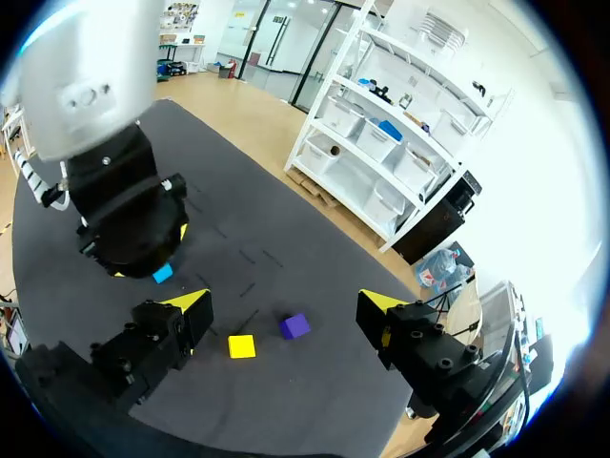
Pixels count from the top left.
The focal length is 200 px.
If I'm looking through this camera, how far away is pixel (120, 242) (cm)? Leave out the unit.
9.3
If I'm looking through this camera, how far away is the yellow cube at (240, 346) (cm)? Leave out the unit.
21.4
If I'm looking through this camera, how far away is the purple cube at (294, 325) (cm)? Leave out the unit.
25.7
